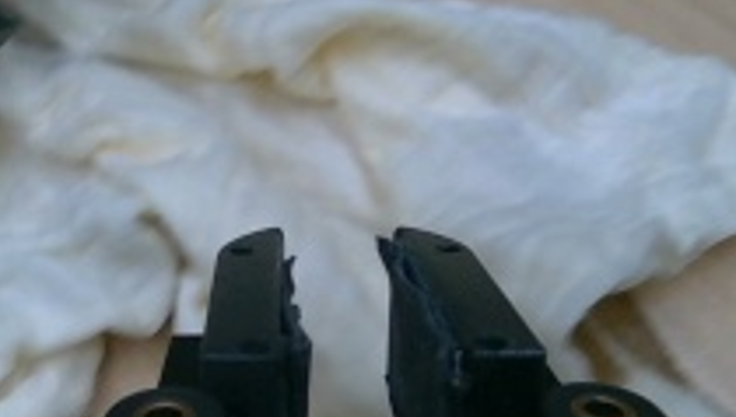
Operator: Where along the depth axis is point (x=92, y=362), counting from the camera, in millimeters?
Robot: 143 millimeters
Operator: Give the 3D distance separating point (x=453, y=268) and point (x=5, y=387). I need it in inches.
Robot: 3.7 inches
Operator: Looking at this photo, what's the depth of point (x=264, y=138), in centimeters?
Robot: 17.1 centimeters
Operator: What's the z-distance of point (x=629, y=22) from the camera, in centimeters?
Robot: 20.5 centimeters
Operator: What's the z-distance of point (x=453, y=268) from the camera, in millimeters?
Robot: 89 millimeters
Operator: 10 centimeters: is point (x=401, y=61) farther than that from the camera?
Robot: yes
